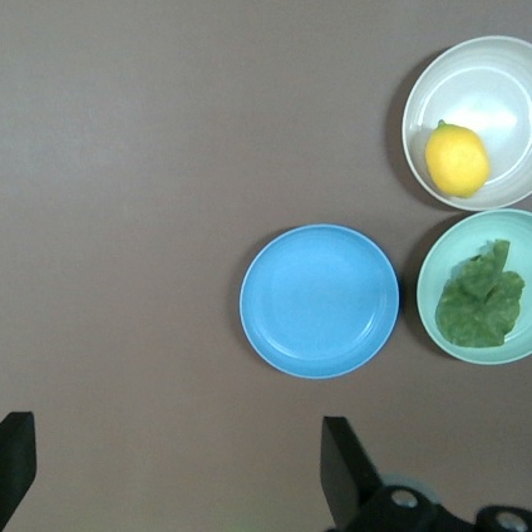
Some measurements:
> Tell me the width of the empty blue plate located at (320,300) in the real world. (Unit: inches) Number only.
7.9
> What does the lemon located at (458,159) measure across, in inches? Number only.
2.8
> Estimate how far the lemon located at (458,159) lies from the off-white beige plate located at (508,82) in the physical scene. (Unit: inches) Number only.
4.9
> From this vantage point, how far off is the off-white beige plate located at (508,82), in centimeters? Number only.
57.3
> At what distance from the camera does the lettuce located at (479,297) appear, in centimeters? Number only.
60.3
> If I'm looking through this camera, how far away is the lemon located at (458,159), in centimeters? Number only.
54.7
